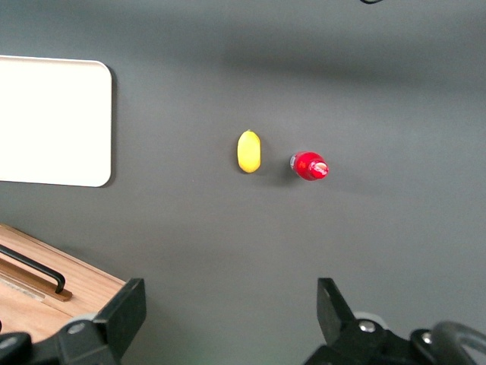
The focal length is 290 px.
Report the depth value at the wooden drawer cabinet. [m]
0.512 m.
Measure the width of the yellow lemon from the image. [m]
0.047 m.
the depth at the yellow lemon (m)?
0.576 m.
